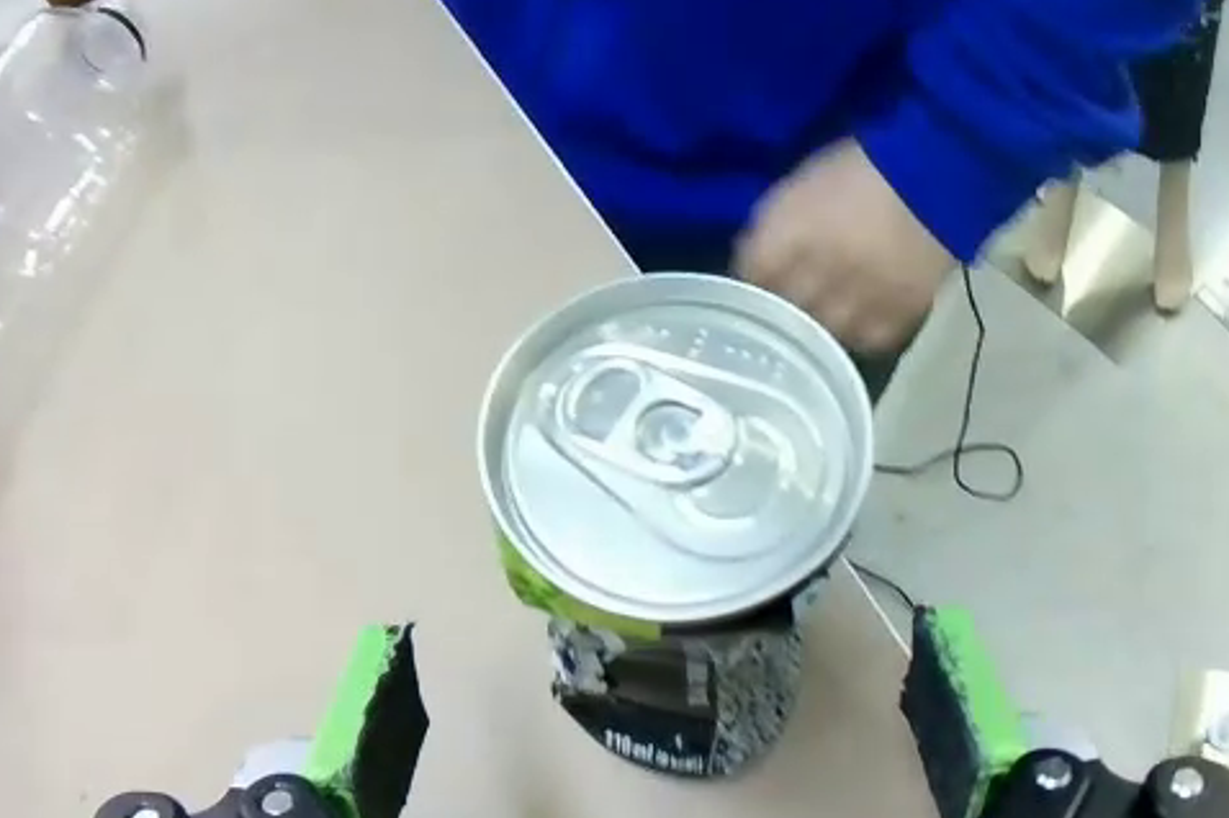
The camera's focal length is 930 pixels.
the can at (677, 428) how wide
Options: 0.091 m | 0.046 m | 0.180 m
0.046 m
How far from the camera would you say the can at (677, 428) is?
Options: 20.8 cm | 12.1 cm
12.1 cm
